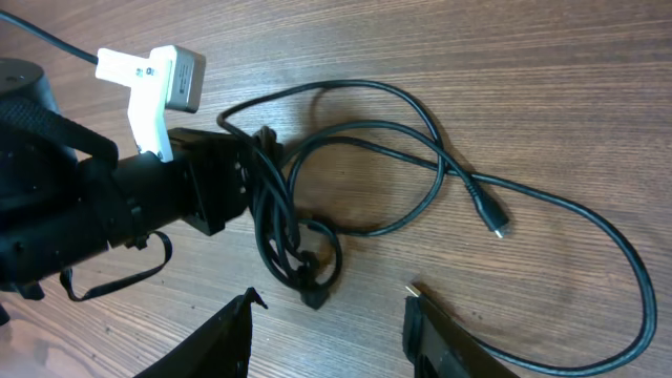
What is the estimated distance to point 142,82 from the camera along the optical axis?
0.222 metres

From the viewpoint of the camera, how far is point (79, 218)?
19.7cm

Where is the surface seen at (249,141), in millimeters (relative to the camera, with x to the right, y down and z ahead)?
(-65, -37, 266)

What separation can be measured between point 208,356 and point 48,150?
0.174 metres

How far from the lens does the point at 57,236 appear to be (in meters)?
0.190

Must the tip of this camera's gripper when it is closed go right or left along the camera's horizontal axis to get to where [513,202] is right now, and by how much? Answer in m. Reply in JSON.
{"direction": "right", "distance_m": 0.130}

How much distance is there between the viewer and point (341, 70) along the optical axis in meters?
0.305

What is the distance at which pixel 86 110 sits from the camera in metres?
0.489

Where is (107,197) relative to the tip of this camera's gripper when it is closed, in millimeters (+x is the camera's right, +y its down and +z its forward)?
(-137, -29, 112)

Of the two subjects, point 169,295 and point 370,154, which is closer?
point 370,154

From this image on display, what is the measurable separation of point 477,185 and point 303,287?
167 millimetres

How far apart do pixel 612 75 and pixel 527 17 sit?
0.068 metres

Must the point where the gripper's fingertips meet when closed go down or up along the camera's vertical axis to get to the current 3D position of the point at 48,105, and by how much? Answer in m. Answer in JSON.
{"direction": "up", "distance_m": 0.077}

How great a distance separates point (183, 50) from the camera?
22.3cm

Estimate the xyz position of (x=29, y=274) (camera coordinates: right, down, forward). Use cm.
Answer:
(-16.6, 4.7, 18.5)

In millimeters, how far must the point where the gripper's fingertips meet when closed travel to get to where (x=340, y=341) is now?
232

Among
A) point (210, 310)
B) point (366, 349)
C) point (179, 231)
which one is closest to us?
point (366, 349)

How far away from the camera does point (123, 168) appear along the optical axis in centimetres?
22.0

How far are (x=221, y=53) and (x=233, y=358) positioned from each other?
14.21 inches

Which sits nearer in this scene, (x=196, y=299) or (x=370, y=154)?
(x=370, y=154)

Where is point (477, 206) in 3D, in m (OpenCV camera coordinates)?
(0.106, 0.013, 0.248)

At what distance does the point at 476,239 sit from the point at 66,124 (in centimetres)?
27.0

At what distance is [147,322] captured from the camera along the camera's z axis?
0.423 metres

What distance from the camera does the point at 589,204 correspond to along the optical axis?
0.729 feet

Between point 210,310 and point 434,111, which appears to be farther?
point 210,310

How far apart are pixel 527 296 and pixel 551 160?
9.7 centimetres

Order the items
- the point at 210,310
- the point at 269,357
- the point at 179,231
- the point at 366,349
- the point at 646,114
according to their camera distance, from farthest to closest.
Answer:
the point at 179,231
the point at 210,310
the point at 269,357
the point at 366,349
the point at 646,114
